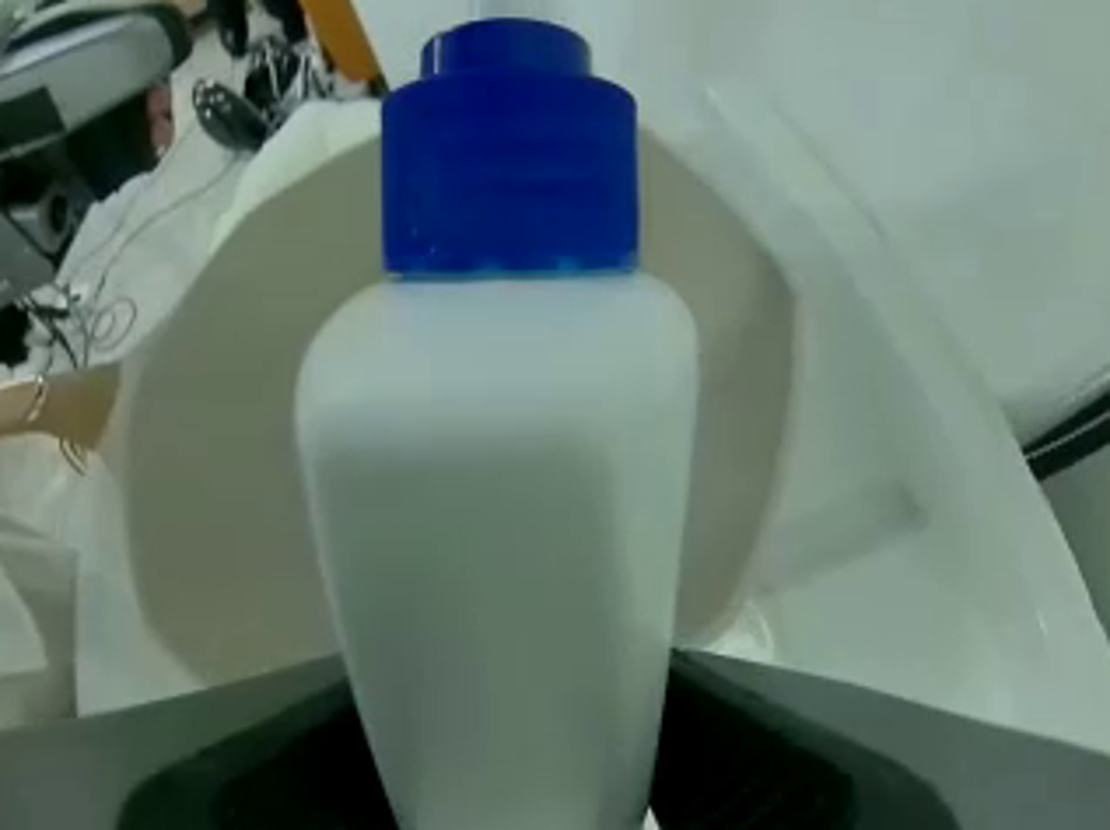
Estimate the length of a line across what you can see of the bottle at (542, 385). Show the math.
Real size ≈ 3.9 cm
Edges: (299, 385), (695, 385)
Apparent size = 695 - 299 = 396 px
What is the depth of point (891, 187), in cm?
21.4
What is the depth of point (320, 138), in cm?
107.1
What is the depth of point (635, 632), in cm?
5.8
